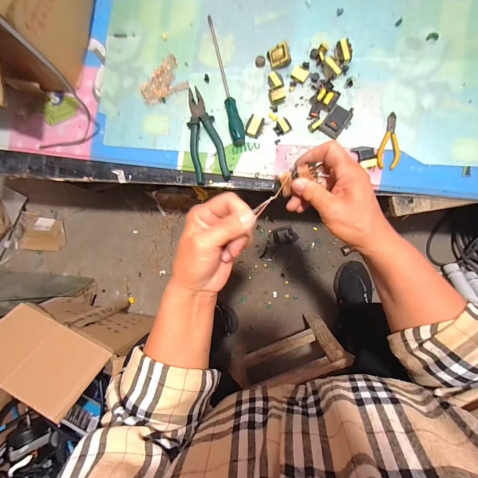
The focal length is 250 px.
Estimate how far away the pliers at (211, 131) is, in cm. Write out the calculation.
Opposite edges: (189, 87), (228, 181)
Real size parallel to the image plane ≈ 21.2 cm
Size in pixels = √((228 − 189)² + (181 − 87)²) = 102 px
Distance = focal length × real size / size in pixels = 250 × 21.2 / 102 = 52.0 cm
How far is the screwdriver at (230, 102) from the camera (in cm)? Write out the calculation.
Opposite edges: (210, 15), (236, 146)
Real size parallel to the image plane ≈ 27.7 cm
Size in pixels = √((236 − 210)² + (146 − 15)²) = 134 px
Distance = focal length × real size / size in pixels = 250 × 27.7 / 134 = 51.7 cm
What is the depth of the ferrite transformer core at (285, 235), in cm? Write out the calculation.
Opposite edges: (272, 235), (298, 235)
Real size parallel to the image plane ≈ 8.2 cm
Size in pixels = 298 − 272 = 26 px
Distance = focal length × real size / size in pixels = 250 × 8.2 / 26 = 78.8 cm
